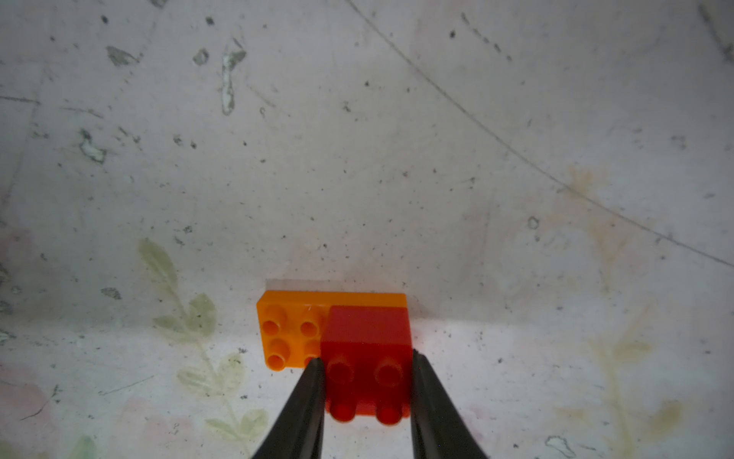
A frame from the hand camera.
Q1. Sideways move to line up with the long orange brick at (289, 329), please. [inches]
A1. Left 1.3 inches

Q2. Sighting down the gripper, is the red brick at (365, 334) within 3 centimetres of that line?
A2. Yes

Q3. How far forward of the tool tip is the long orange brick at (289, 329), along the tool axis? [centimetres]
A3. 1.6 centimetres

